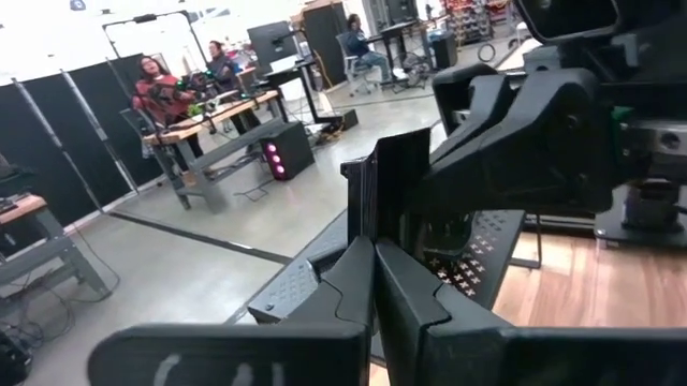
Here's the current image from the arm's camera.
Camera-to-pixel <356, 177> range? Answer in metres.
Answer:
roughly 0.11 m
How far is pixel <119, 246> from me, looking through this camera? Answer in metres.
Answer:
roughly 3.29 m
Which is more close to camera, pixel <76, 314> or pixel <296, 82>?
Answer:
pixel <76, 314>
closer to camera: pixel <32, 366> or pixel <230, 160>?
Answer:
pixel <32, 366>
